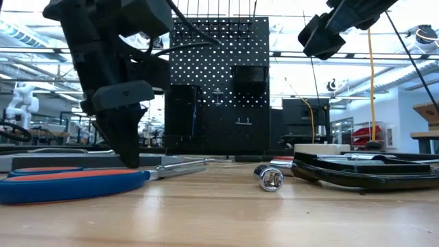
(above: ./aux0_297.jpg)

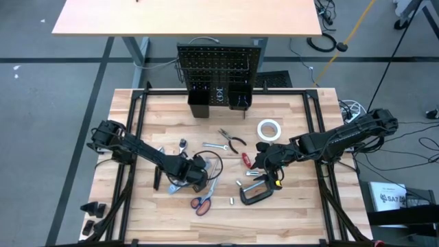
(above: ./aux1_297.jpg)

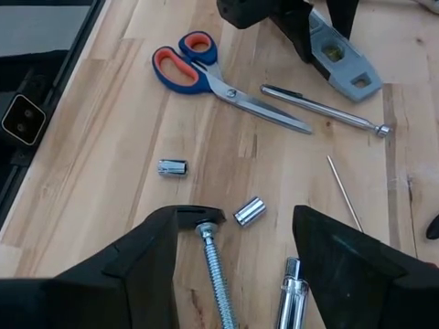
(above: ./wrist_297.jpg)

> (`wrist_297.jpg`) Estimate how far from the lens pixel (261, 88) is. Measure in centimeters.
31.6 centimetres.
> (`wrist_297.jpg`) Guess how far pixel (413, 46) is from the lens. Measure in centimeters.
32.1 centimetres.
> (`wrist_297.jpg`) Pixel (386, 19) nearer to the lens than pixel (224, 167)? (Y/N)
N.
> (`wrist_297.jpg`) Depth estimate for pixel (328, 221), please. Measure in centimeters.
9.2 centimetres.
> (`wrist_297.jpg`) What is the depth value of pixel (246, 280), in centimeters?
24.3 centimetres.
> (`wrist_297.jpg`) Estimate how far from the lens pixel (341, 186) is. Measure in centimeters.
26.5 centimetres.
